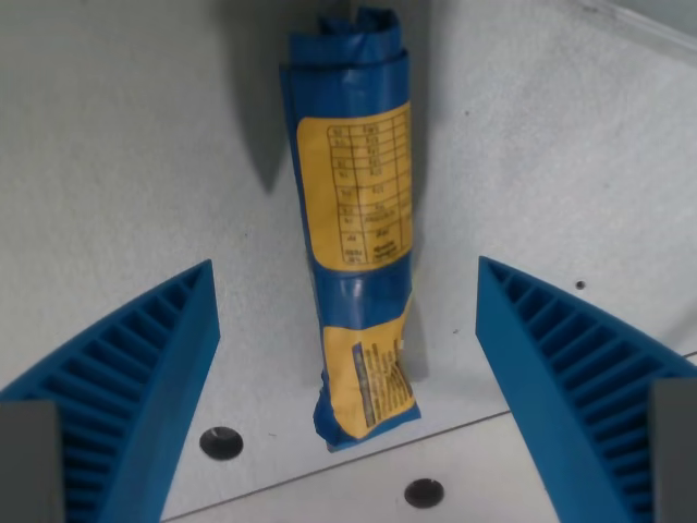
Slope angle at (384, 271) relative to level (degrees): 27
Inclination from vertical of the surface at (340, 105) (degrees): 70
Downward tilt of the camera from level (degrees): 63
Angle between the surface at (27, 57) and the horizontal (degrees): 0
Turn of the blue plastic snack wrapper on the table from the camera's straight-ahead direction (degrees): 1
